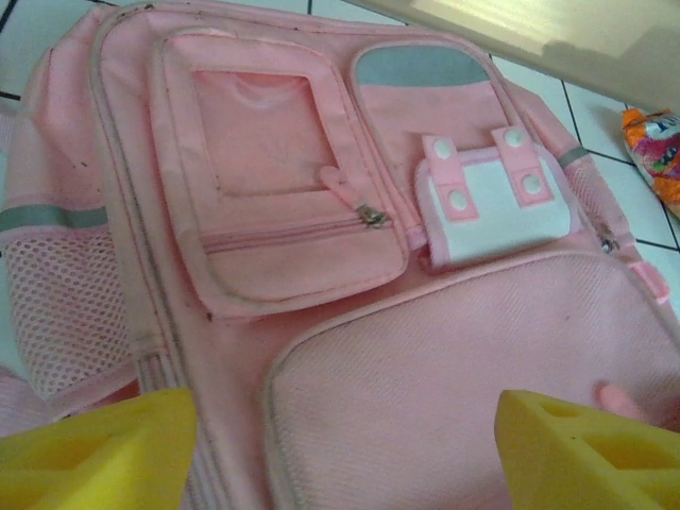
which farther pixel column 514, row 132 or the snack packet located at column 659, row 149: snack packet located at column 659, row 149
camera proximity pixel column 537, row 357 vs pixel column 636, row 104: pixel column 537, row 357
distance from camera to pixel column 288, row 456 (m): 0.169
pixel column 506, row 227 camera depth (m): 0.259
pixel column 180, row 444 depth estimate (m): 0.086
